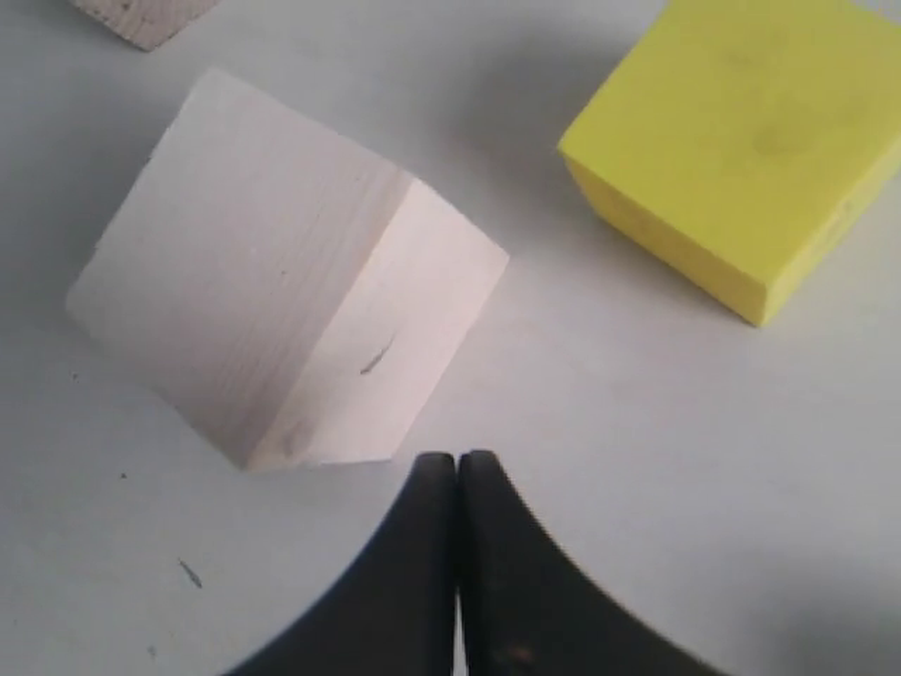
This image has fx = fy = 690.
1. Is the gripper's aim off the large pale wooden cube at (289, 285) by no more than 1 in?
nope
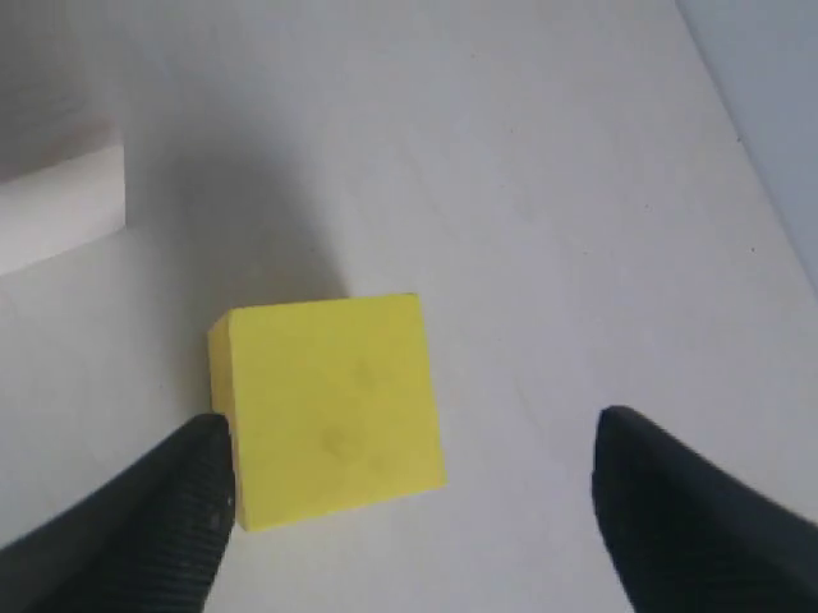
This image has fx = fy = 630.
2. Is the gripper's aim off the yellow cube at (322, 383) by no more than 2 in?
yep
